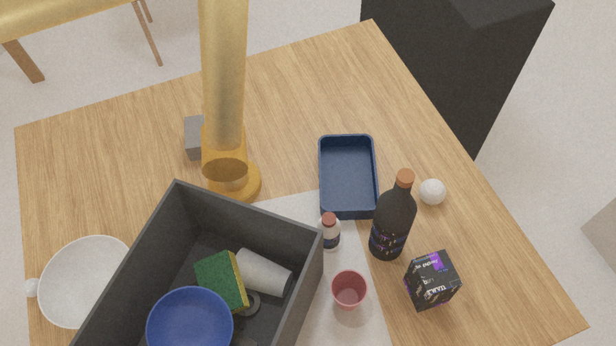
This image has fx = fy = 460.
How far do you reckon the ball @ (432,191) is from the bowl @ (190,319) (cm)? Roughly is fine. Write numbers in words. fifty-seven centimetres
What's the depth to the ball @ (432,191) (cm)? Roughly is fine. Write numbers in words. one hundred two centimetres
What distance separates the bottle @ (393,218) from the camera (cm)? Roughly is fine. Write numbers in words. eighty-three centimetres
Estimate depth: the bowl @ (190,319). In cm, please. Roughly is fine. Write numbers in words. eighty-four centimetres
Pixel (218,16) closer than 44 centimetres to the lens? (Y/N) N
